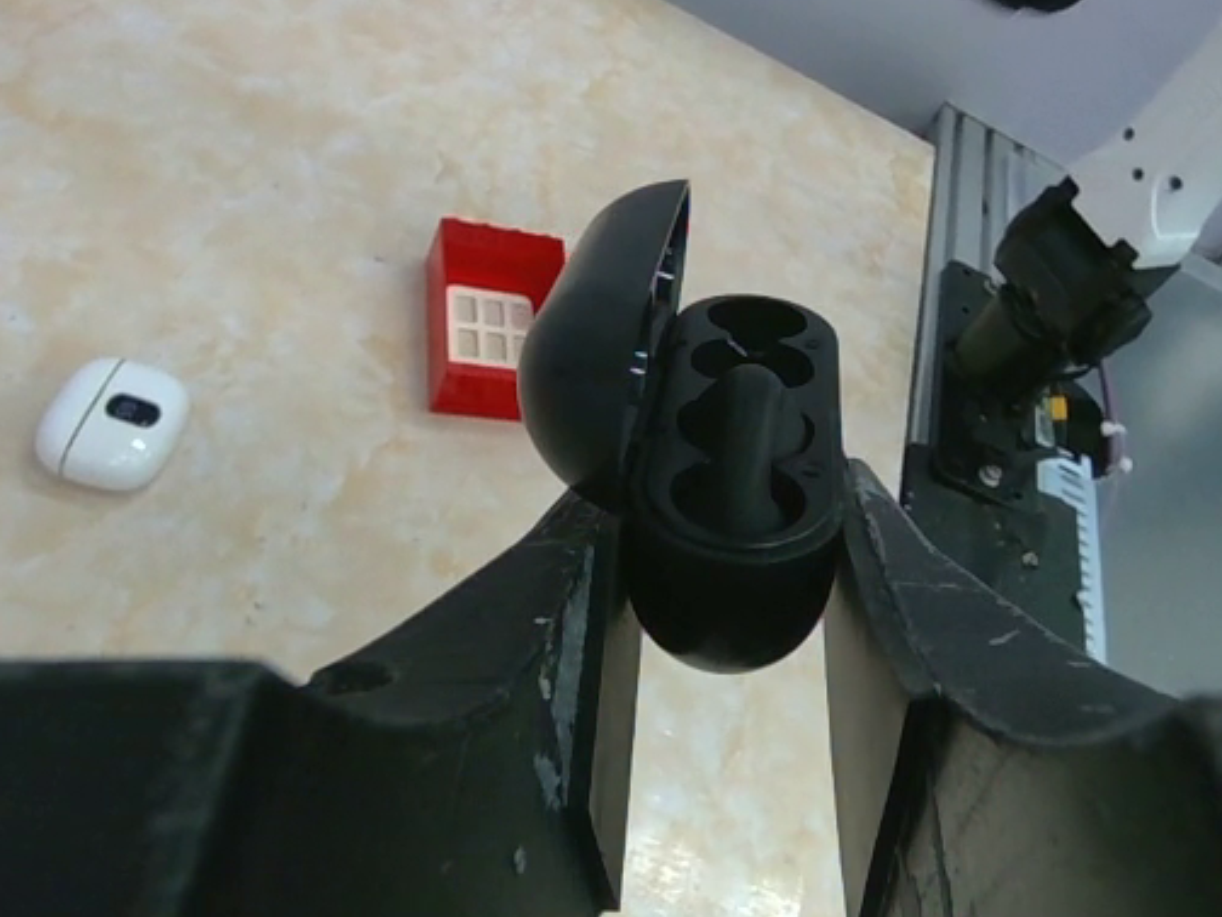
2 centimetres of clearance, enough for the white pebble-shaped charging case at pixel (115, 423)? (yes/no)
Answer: No.
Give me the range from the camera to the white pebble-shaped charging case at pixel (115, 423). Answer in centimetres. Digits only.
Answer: 39.3
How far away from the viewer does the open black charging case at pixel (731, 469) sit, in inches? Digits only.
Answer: 4.4
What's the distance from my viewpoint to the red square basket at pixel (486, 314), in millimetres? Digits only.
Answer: 535
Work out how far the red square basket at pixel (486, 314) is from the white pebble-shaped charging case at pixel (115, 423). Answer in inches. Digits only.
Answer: 7.3
